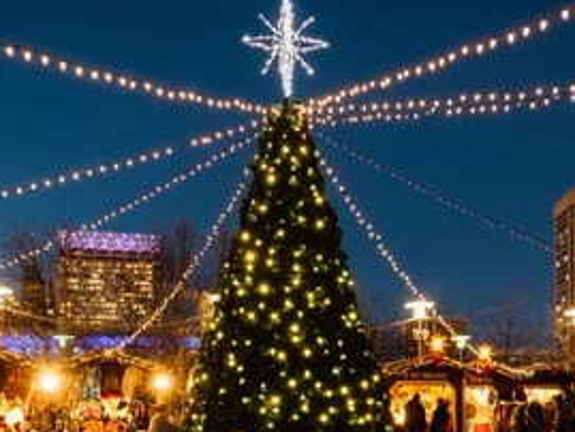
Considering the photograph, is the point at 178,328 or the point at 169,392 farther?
the point at 178,328

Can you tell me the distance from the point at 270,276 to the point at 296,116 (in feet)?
6.79

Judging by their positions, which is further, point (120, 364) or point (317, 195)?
point (120, 364)

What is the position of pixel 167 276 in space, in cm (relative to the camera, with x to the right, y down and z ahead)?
(-507, 263, 3020)

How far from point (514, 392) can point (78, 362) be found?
15.1m

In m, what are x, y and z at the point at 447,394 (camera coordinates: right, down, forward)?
(4.98, 5.56, 21.79)

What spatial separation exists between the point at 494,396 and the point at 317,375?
57.6 ft

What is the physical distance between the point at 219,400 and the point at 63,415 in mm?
14244

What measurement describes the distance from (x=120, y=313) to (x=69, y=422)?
11.9 metres

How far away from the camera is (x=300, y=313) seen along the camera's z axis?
7.90m

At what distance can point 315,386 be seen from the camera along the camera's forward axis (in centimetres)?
760

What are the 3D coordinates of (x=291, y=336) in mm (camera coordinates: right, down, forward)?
(46, 1335, 7768)

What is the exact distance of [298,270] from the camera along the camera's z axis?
8.06m

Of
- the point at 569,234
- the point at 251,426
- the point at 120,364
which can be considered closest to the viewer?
the point at 251,426

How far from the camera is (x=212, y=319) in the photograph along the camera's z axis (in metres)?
8.29

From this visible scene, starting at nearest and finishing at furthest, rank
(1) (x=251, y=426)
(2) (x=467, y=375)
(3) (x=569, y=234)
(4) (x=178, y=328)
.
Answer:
(1) (x=251, y=426)
(2) (x=467, y=375)
(4) (x=178, y=328)
(3) (x=569, y=234)

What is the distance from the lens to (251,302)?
26.3ft

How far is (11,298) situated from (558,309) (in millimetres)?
31205

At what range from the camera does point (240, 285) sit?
815 centimetres

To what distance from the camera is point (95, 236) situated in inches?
1406

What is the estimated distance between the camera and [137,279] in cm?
3112

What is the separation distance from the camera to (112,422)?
17.0m

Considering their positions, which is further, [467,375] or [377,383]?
[467,375]
